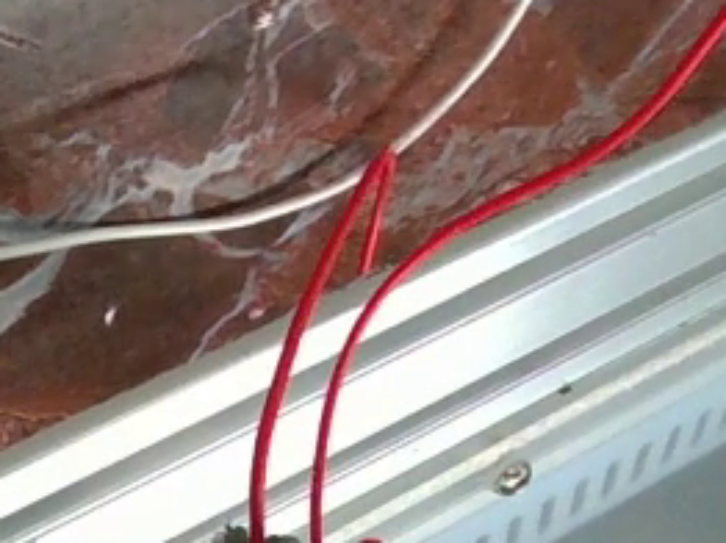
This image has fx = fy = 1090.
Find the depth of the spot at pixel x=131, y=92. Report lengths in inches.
About 5.7 in.
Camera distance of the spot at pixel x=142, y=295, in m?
The depth is 0.166 m.
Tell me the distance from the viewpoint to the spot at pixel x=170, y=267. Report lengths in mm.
Depth: 167 mm.
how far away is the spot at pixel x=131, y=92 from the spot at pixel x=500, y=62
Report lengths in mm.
Roughly 65 mm.
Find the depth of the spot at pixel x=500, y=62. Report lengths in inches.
Somewhere near 7.2 in.
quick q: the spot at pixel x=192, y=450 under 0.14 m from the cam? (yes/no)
No
